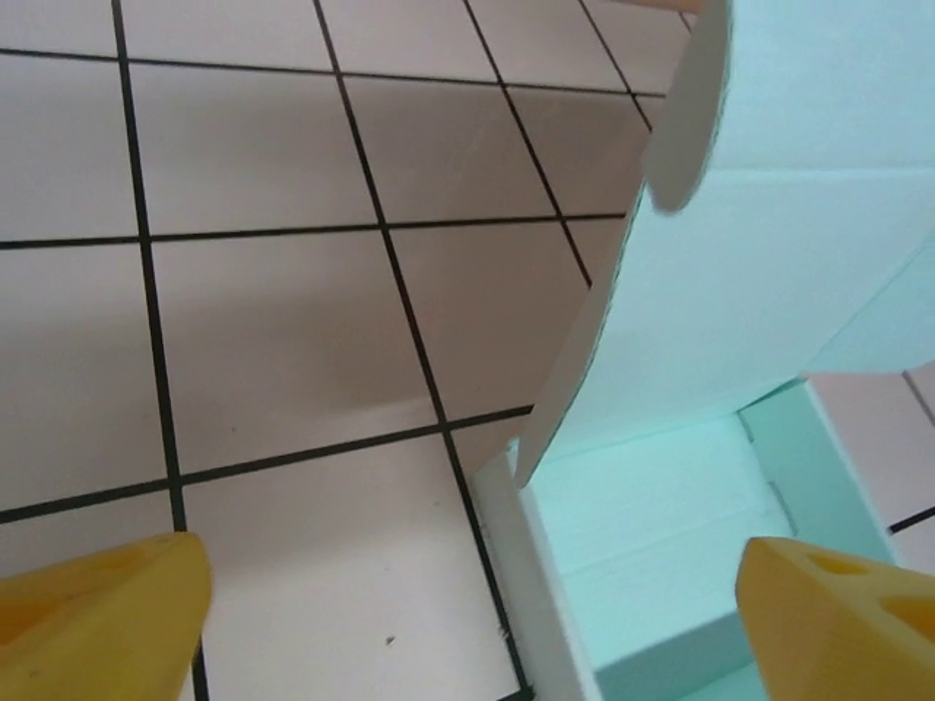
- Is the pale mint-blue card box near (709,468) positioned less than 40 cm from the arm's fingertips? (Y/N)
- Y
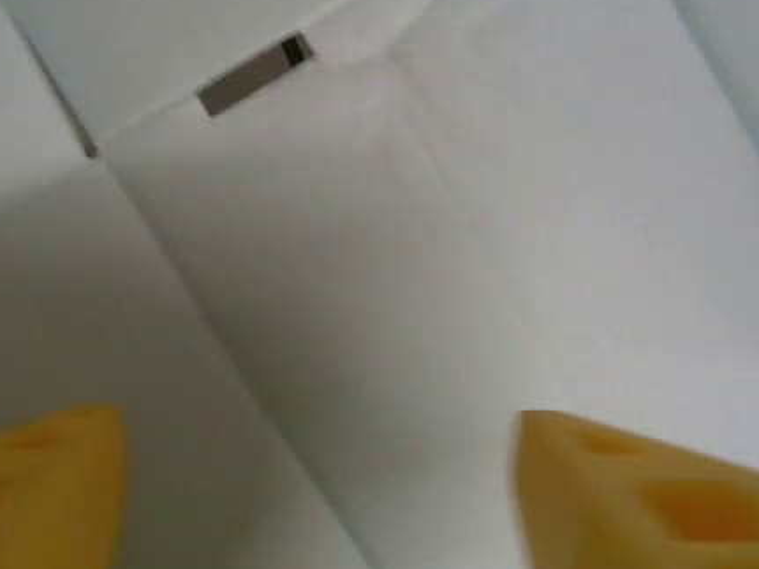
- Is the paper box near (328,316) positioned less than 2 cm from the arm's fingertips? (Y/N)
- N
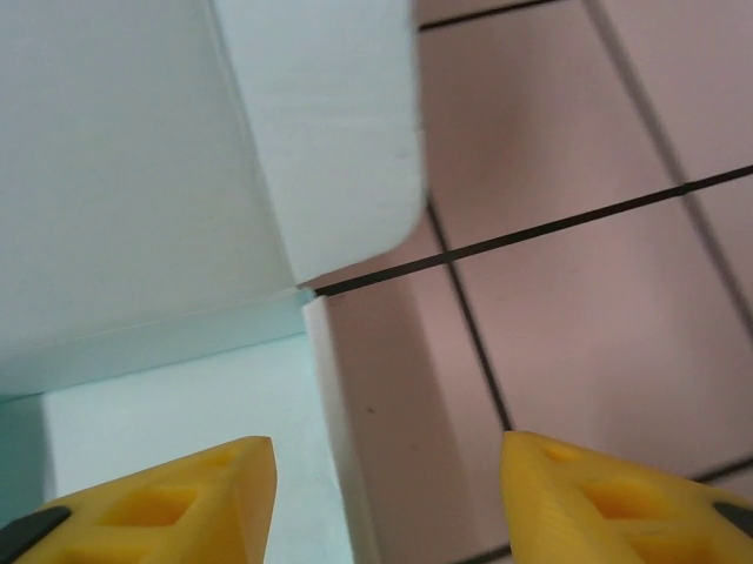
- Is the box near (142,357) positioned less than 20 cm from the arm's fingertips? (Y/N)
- Y
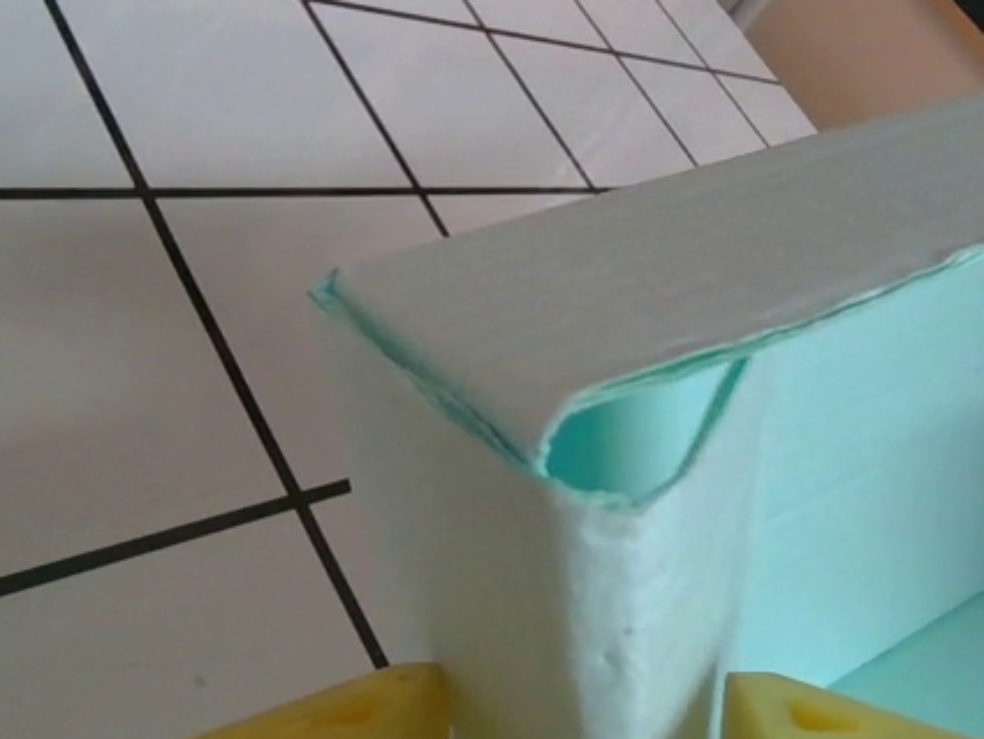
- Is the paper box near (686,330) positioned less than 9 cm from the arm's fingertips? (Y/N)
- Y
